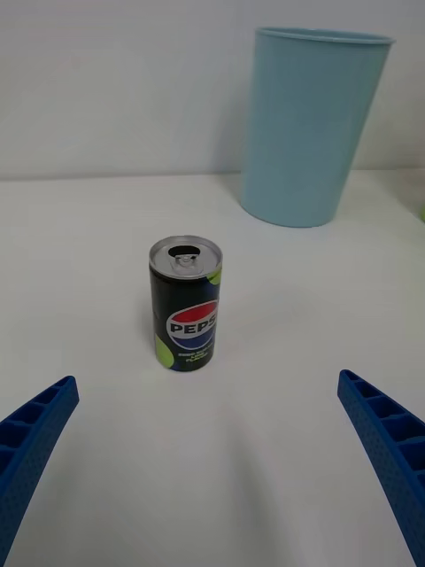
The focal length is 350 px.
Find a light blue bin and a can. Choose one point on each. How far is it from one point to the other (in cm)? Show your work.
Light blue bin: at (312, 125), depth ≈ 40.3 cm
Can: at (185, 303), depth ≈ 23.7 cm
Difference across the image ≈ 24.1 cm
Depth difference = 40.3 - 23.7 = 16.6 cm
Straight-line distance = √(difference across the image² + depth difference²) = √(24.1² + 16.6²) = 29.3 cm
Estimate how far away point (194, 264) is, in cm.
24.0
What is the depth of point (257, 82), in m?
0.41
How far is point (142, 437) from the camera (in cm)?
23.6
